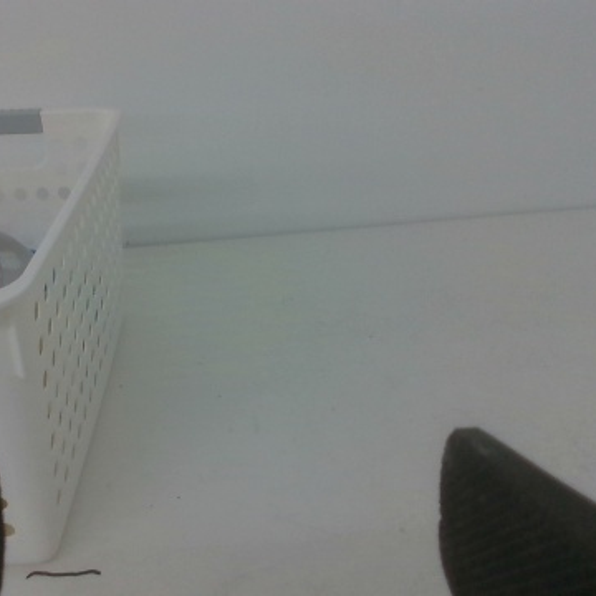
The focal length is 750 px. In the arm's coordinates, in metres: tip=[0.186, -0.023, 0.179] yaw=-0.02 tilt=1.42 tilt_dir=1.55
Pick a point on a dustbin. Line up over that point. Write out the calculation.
Dustbin: pixel (63, 298)
Going straight down, the gripper lands: below the picture
Gap right in the picture ≈ -0.060 m
Gap up in the picture ≈ 0.186 m
Picture right, in the arm's axes = (cos(yaw), sin(yaw)) = (cos(-0.02), sin(-0.02)) = (1.000, -0.020)
Picture up, in the arm's axes = (-sin(yaw), cos(yaw)) = (0.020, 1.000)
Move = gap right × picture right + gap up × picture up = -0.060 × (1.000, -0.020) + 0.186 × (0.020, 1.000) = (-0.056, 0.187) m
Goal = tip + move = (0.186, -0.023) + (-0.056, 0.187) = (0.130, 0.164) m
Length of the move = √((-0.056)² + 0.187²) = 0.195 m
Already lined up (within 0.02 m)? 0.195 ≥ 0.02, so no
